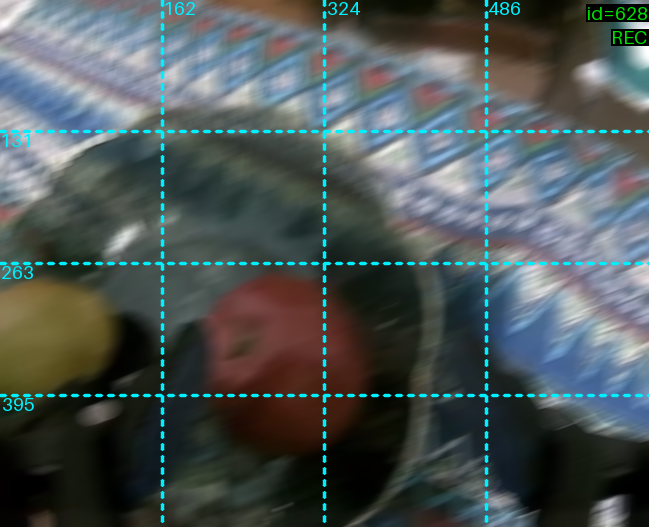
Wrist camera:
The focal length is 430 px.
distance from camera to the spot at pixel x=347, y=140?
Estimated at 23.9 cm.

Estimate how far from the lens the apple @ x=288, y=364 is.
14.1 cm from the camera.

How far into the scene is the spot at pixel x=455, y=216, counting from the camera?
21.4 cm.

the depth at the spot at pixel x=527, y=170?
20.0 cm or so.

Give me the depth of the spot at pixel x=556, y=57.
I'd estimate 48.2 cm.

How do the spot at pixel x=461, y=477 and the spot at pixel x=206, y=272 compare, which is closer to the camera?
The spot at pixel x=461, y=477 sits closer.

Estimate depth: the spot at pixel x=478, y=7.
The camera is 59.3 cm from the spot at pixel x=478, y=7.

